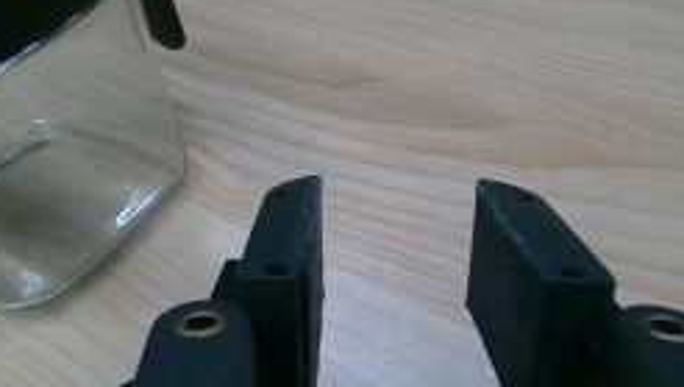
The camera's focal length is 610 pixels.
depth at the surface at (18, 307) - 16.5 centimeters
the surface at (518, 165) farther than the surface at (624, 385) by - 12.7 centimeters
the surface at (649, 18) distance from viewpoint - 24.9 centimeters
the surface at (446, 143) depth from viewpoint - 20.1 centimeters
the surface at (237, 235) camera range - 17.8 centimeters
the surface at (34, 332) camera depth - 15.8 centimeters
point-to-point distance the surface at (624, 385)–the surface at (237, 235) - 12.9 centimeters
